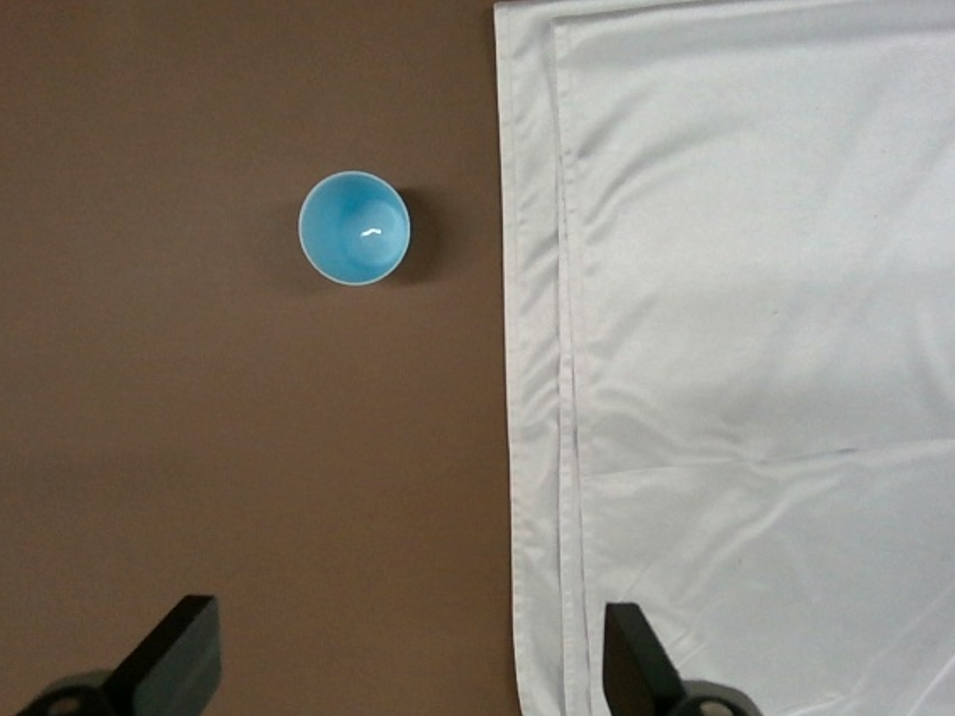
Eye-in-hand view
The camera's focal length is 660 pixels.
Distance between end-effector fingertips and the blue cup in millimetres? -> ~417 millimeters.
